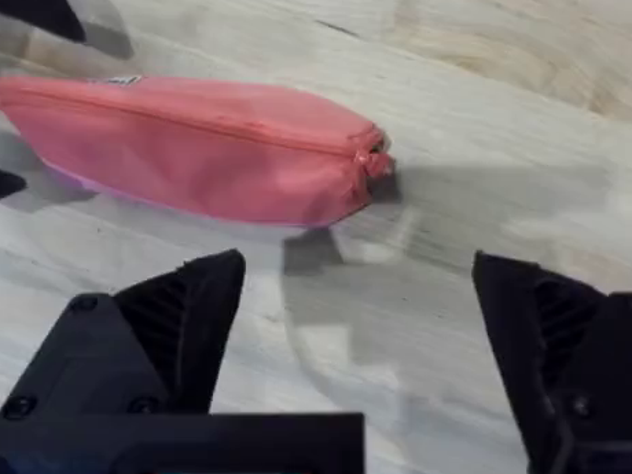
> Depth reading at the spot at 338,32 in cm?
34.8
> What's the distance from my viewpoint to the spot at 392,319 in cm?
35.8
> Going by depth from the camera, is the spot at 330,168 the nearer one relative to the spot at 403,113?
yes
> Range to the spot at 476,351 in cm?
35.2
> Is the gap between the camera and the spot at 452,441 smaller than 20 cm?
no
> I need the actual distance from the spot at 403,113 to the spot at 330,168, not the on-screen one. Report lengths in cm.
9.3
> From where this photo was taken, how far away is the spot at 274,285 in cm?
36.7
